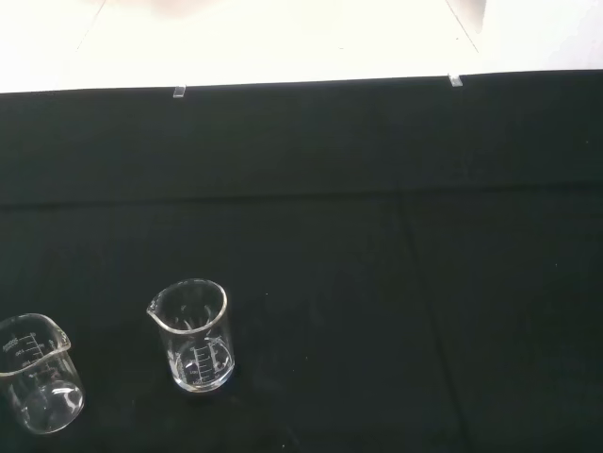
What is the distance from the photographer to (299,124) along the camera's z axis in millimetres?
966

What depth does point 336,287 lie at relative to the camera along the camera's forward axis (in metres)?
0.682

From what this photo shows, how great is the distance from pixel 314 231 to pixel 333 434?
0.945 ft

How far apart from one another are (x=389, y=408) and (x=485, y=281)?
0.700 ft

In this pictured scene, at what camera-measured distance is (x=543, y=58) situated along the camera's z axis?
1.411 m

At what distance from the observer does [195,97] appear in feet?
3.411

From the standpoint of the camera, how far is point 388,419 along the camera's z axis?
1.812 feet

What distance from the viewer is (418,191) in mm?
822

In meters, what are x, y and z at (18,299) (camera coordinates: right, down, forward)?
(-0.333, 0.084, 0.677)

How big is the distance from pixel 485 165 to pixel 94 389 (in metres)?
0.615

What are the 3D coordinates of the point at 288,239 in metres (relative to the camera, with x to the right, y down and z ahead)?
(-0.020, 0.015, 0.748)

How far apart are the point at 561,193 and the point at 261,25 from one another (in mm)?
2539

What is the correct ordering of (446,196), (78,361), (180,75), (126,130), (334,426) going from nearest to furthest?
(334,426) < (78,361) < (446,196) < (126,130) < (180,75)

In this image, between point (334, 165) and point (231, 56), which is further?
point (231, 56)

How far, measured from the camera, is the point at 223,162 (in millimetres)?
882

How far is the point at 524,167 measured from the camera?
860 mm

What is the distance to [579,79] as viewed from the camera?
3.502 ft

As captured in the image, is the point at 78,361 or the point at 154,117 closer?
the point at 78,361

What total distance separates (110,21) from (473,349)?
304.1 cm

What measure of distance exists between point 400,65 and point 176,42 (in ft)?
3.698

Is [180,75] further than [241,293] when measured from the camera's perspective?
Yes

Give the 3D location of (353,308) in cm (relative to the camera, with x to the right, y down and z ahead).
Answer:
(5.7, 9.2, 65.7)

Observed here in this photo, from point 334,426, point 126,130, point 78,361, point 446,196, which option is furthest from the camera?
point 126,130
